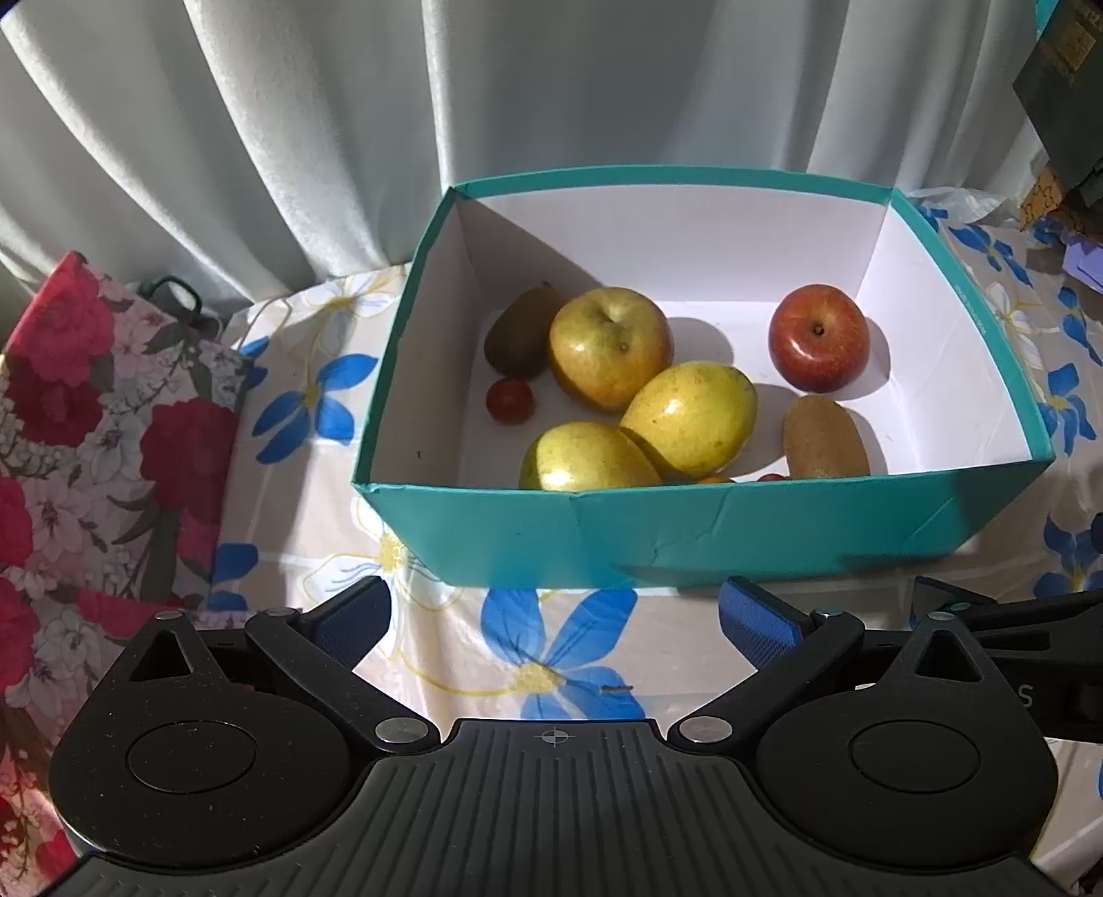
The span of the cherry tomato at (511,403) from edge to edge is 3 cm.
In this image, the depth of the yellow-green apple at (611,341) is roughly 26 cm.
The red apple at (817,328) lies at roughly 26 cm from the camera.
